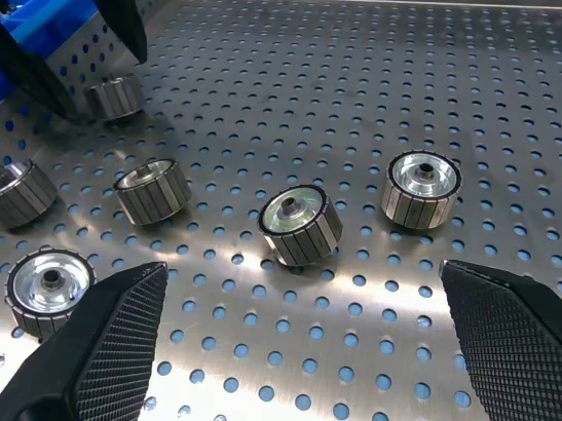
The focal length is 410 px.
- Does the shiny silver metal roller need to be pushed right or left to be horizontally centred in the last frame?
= right
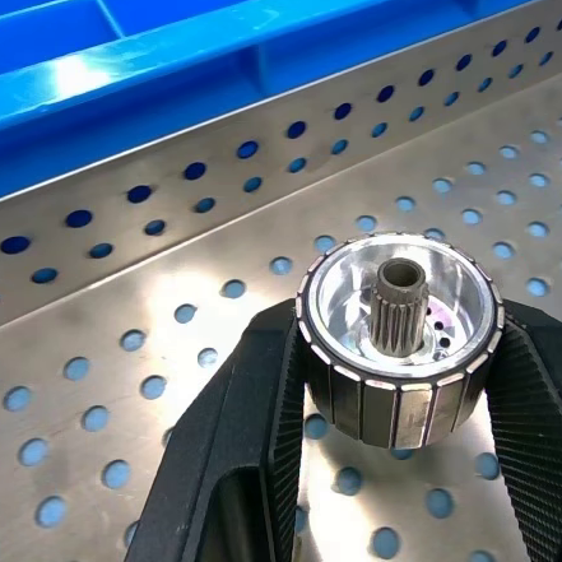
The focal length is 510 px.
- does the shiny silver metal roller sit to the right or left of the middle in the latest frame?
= right
